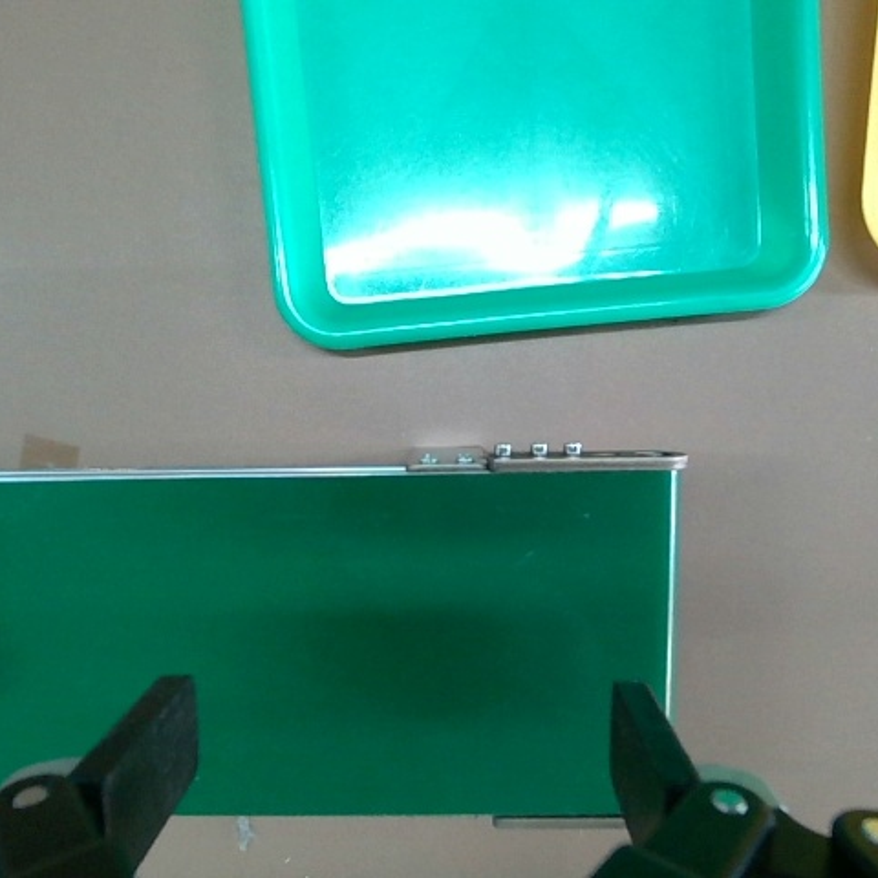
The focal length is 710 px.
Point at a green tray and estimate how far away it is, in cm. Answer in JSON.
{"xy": [544, 165], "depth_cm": 33.8}
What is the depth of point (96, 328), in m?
0.354
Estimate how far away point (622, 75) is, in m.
0.332
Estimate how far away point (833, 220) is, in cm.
33.6
